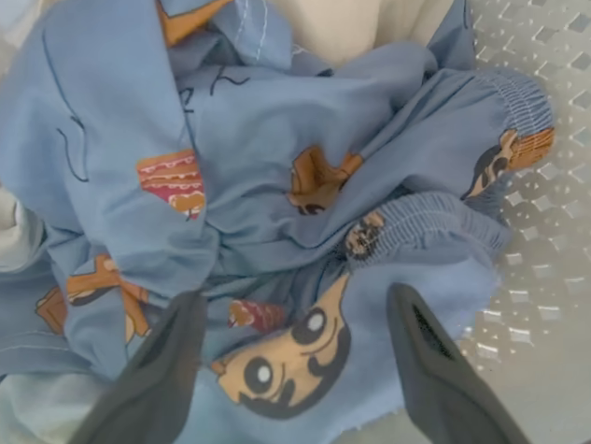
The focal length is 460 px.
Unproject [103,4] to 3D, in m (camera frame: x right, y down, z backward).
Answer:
(-0.047, -0.054, -0.114)

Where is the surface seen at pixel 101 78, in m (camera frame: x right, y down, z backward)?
(-0.048, -0.035, -0.116)

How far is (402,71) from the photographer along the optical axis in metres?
0.145

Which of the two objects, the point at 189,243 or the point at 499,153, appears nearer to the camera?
the point at 189,243

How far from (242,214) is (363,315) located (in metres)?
0.044

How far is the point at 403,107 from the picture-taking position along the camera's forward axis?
0.485 ft

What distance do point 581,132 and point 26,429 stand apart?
0.674 ft

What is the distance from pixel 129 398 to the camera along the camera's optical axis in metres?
0.076

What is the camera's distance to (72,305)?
5.72 inches

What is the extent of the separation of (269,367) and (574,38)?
135 millimetres

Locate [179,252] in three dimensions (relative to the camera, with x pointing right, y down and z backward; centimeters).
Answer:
(-3.1, 0.8, -12.5)

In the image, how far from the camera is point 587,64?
0.141 metres

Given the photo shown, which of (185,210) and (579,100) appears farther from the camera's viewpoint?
(579,100)

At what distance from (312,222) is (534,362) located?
3.14 inches

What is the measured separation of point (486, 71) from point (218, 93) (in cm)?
9.8

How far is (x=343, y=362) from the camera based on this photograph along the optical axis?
101 millimetres

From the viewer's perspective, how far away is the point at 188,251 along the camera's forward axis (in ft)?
0.412

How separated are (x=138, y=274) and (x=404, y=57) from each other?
0.104m

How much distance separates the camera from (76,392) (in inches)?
5.90

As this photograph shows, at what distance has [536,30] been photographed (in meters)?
0.153

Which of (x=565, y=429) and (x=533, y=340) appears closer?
(x=565, y=429)
